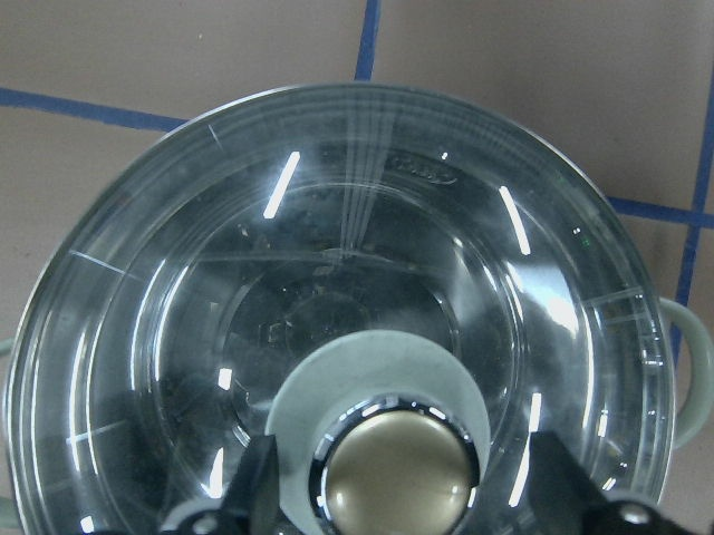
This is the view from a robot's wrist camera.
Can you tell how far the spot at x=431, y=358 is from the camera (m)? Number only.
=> 0.158
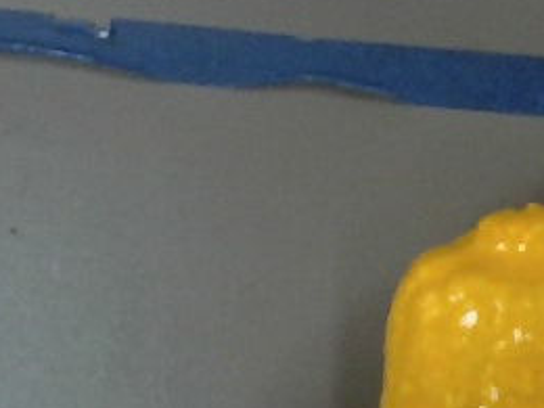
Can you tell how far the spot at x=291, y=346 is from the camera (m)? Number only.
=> 0.165
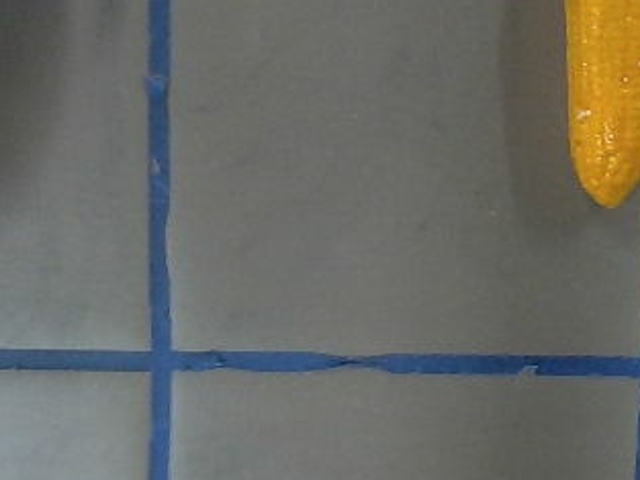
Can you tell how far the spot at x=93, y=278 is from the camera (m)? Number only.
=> 0.453
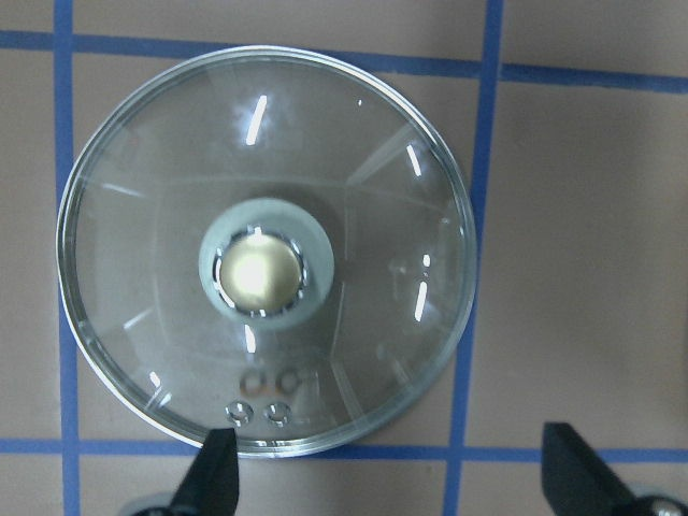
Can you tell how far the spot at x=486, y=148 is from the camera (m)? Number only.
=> 0.292
